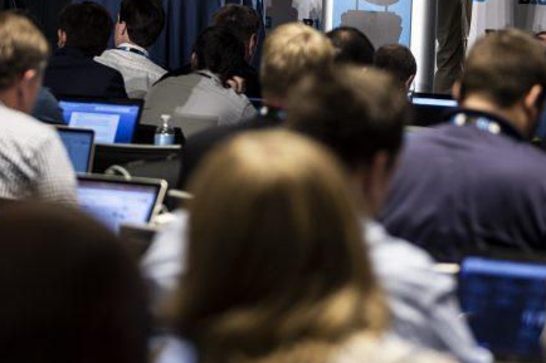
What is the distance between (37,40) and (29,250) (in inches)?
218

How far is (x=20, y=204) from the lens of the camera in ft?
9.35

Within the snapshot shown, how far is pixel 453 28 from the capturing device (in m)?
19.6

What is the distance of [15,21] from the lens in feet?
26.7

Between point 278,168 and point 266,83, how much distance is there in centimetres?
518

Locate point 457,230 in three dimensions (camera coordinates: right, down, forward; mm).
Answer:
(405, 108, 6586)

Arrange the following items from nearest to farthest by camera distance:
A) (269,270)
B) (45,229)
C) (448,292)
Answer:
(45,229) < (269,270) < (448,292)

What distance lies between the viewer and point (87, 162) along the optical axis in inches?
352

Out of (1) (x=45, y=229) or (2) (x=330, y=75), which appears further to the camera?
(2) (x=330, y=75)

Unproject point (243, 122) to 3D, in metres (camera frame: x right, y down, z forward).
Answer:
(-0.09, -0.17, 8.66)

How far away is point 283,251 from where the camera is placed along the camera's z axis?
344cm

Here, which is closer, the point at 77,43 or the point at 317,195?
the point at 317,195

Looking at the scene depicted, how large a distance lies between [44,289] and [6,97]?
5.56m

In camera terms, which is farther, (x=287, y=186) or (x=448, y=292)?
(x=448, y=292)

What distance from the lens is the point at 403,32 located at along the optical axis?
16760 millimetres

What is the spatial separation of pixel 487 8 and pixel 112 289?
743 inches

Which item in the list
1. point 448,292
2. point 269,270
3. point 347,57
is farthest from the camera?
point 347,57

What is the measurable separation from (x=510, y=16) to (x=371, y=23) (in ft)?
15.4

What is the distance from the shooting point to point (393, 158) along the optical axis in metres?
5.20

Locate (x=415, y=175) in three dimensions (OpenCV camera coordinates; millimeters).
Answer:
(318, -14, 6673)

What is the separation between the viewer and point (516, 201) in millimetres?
6591

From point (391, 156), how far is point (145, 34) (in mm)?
10291

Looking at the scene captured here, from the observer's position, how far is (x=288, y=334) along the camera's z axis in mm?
3440
